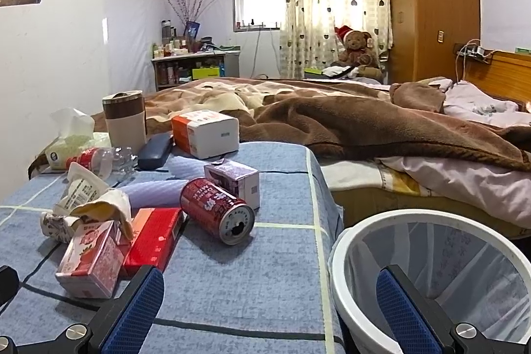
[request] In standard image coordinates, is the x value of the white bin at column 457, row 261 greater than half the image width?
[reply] yes
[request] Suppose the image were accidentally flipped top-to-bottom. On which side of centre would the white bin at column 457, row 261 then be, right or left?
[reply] right
